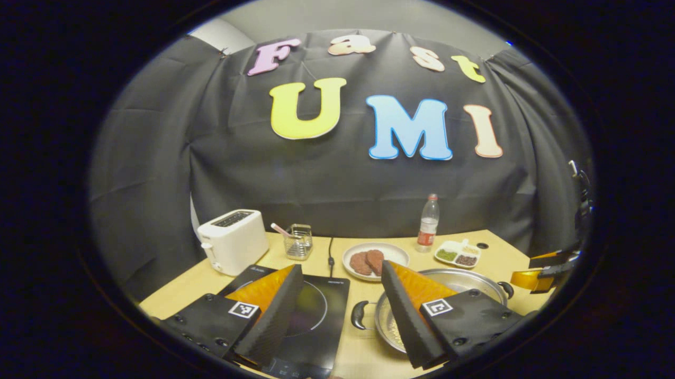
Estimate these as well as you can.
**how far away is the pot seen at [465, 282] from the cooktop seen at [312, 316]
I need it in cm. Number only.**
36.9

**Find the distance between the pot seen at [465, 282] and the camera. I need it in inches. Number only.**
10.5

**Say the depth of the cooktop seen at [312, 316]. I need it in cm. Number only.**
23.3

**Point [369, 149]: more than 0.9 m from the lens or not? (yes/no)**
no

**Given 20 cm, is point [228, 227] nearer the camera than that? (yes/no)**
no

